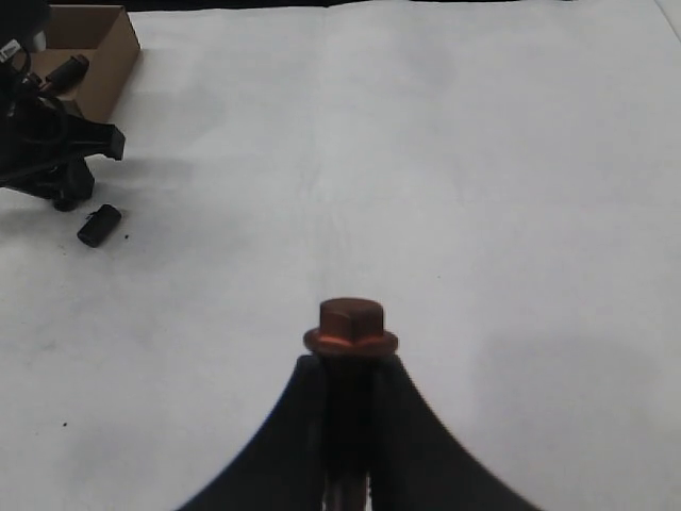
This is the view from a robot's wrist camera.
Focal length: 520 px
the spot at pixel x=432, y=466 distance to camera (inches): 2.8
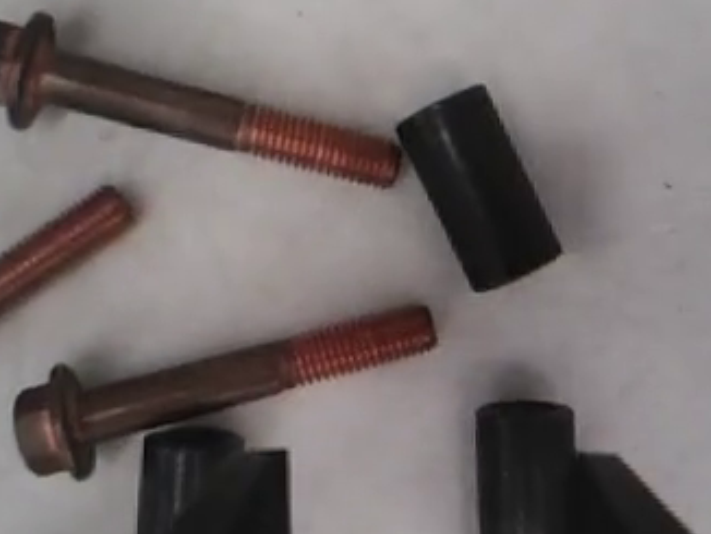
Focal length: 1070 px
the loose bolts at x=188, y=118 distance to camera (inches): 7.2
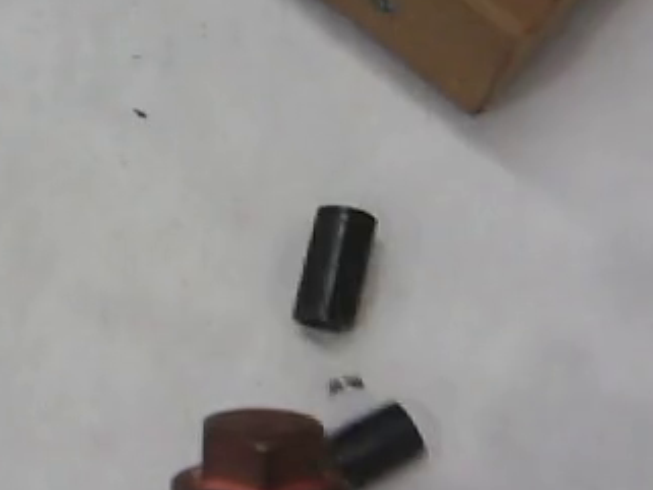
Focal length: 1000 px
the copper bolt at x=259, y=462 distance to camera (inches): 3.9
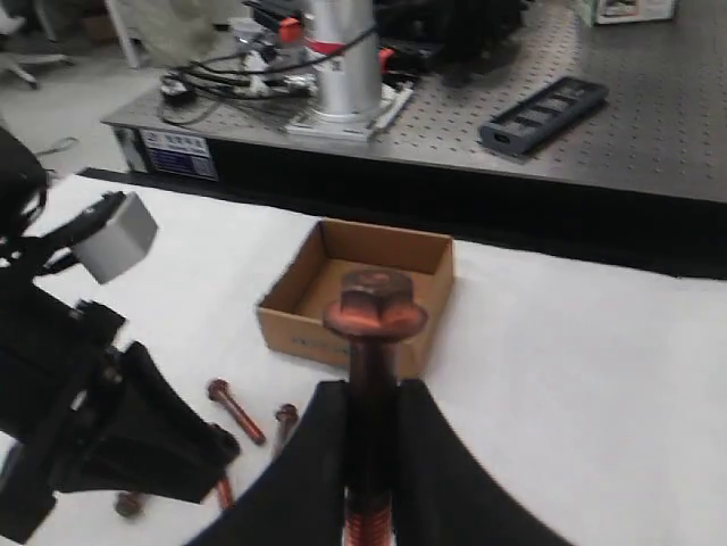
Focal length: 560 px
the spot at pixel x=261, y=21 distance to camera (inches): 35.8
